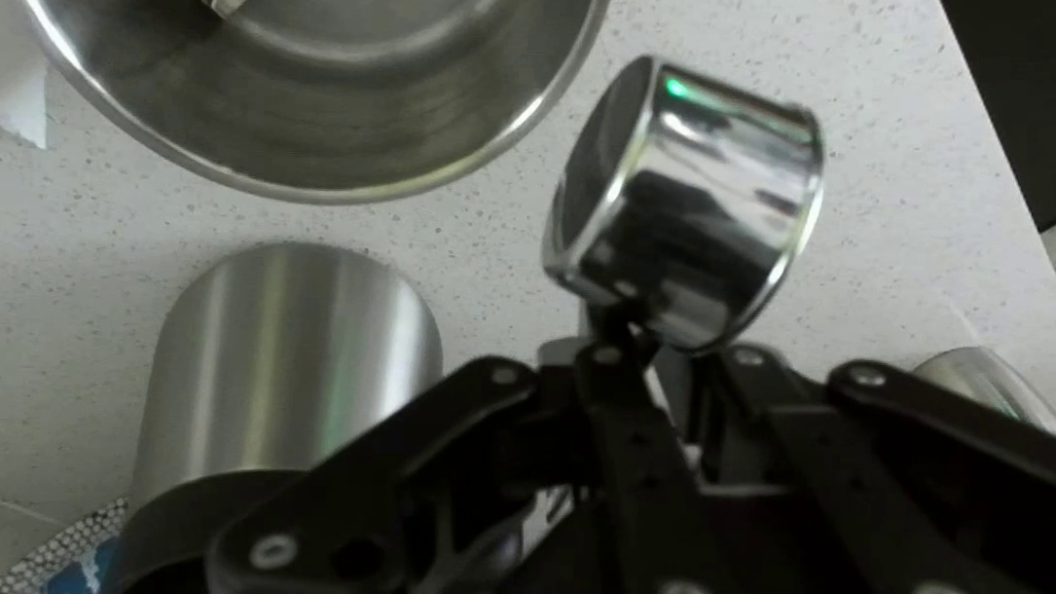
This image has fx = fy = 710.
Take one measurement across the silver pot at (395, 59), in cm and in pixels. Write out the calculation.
Real span ≈ 16.0 cm
Edge pixels: (45, 47), (589, 47)
Span in the image = 589 - 45 = 544 px
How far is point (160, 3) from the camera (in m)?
0.265
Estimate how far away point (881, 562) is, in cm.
7.3
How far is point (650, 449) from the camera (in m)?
0.094
